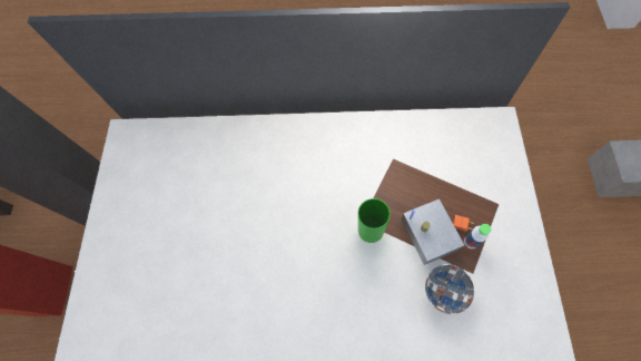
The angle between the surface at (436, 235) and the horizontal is 0°.
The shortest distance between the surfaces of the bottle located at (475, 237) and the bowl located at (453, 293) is 87 mm.
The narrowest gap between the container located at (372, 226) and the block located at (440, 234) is 59 mm.
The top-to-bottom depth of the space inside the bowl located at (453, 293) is 50 mm.
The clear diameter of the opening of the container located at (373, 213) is 83 mm.
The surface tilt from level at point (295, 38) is 90°.
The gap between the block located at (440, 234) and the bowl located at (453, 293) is 25 mm.
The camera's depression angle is 65°.
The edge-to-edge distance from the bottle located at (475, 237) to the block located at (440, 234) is 24 mm.
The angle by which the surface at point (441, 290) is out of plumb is 90°.
